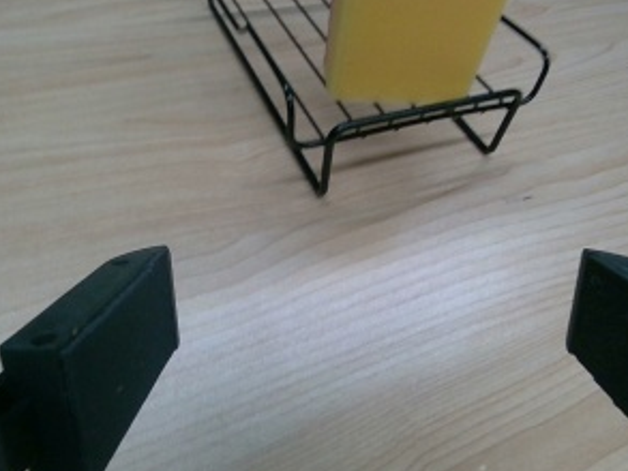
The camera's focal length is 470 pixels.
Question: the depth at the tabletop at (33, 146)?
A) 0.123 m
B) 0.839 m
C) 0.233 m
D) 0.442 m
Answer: C

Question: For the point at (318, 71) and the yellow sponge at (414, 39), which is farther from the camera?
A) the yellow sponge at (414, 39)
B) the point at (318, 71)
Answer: B

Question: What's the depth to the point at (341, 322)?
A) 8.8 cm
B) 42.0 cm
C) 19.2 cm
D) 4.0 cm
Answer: C

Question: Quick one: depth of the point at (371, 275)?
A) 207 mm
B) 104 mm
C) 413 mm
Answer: A

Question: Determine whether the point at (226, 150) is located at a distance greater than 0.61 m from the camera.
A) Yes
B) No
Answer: B

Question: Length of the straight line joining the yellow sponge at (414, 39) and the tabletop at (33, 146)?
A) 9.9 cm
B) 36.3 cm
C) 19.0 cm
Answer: C

